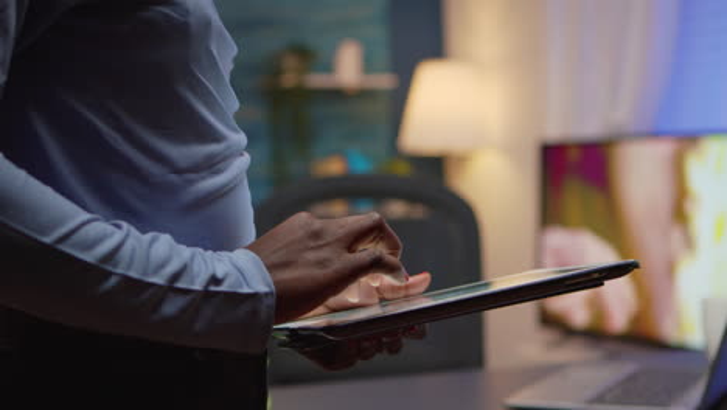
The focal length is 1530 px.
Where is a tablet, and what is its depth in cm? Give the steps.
Position in the image: (448, 303)
Edges: (277, 337), (637, 266)
Size in the image = √((637 − 277)² + (337 − 266)²) = 367 px
True size ≈ 23.6 cm
Distance from the camera = focal length × true size / size in the image = 1530 × 23.6 / 367 = 98.4 cm
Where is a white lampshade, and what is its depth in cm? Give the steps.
Position in the image: (445, 109)
Edges: (427, 154), (462, 62)
Size in the image = √((462 − 427)² + (154 − 62)²) = 98 px
True size ≈ 25.7 cm
Distance from the camera = focal length × true size / size in the image = 1530 × 25.7 / 98 = 401.2 cm
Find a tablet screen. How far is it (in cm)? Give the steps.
Position in the image: (434, 297)
Edges: (278, 328), (598, 266)
Size in the image = √((598 − 278)² + (328 − 266)²) = 326 px
True size ≈ 21.8 cm
Distance from the camera = focal length × true size / size in the image = 1530 × 21.8 / 326 = 102.3 cm
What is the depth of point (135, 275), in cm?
94.6
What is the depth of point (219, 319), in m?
0.96
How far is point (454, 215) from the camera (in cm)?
192.9
